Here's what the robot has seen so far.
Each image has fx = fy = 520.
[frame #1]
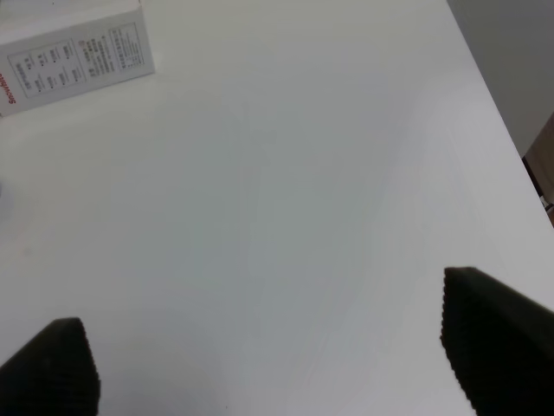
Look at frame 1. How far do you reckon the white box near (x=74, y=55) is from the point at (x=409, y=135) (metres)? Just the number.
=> 0.29
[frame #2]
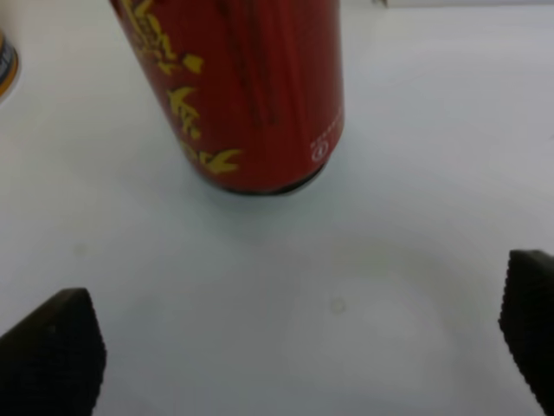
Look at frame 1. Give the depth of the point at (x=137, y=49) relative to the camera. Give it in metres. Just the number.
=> 0.46
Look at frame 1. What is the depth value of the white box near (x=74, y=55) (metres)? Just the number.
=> 0.43
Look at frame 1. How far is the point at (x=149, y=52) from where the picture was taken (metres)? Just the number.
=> 0.47
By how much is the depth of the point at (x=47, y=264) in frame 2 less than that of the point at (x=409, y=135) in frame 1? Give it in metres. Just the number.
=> 0.27
